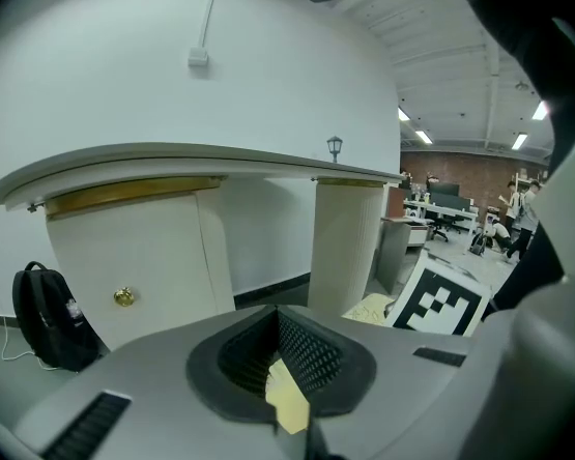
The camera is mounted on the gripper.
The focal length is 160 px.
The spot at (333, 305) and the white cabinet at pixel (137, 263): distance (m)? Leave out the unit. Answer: 0.737
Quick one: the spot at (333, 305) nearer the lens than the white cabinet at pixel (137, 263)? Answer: Nope.
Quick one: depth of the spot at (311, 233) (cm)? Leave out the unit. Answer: 101.9
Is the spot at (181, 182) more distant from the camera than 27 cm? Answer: Nope.
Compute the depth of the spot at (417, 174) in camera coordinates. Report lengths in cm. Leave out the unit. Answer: 439.1
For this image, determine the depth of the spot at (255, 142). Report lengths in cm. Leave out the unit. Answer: 69.0
